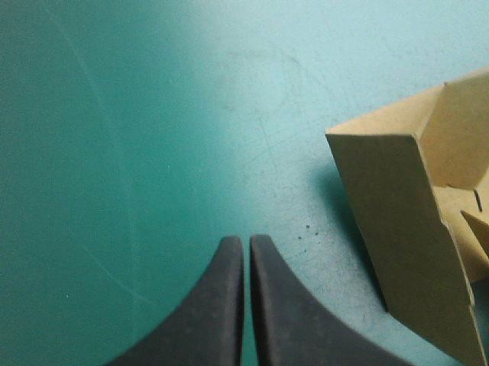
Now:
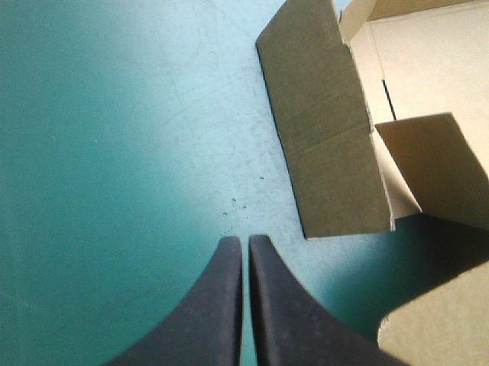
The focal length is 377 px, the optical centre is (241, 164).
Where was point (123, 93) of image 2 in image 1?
[222, 134]
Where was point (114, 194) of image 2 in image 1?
[210, 215]
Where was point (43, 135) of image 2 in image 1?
[161, 164]
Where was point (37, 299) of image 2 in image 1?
[148, 293]
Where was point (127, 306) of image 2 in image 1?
hidden
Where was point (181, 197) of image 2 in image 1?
[264, 221]
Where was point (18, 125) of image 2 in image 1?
[144, 156]
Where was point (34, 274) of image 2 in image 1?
[147, 273]
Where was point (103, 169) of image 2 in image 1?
[203, 194]
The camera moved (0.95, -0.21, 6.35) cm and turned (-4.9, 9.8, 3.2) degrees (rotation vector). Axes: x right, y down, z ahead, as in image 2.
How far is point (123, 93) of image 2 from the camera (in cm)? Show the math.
In image 1: (222, 134)
Lens distortion: small
Corrected for the turn = (222, 134) rotated by (4.9, -9.8, -3.2) degrees = (153, 103)
Parallax in x = 153 - 123 = 30 px
Pixels from centre = 153 - 241 = -88 px
Depth = (focal length * move right - pixels from centre * move ahead) / parallax = (377 * 0.95 - (-88) * 6.35) / 30 = (358.15 - (-558.8)) / 30 = 916.95 / 30 = 30.6 cm
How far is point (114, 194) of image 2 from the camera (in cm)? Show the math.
In image 1: (210, 215)
Lens distortion: small
Corrected for the turn = (210, 215) rotated by (4.9, -9.8, -3.2) degrees = (146, 187)
Parallax in x = 146 - 114 = 32 px
Pixels from centre = 146 - 241 = -95 px
Depth = (focal length * move right - pixels from centre * move ahead) / parallax = (377 * 0.95 - (-95) * 6.35) / 32 = (358.15 - (-603.25)) / 32 = 961.4 / 32 = 30.0 cm
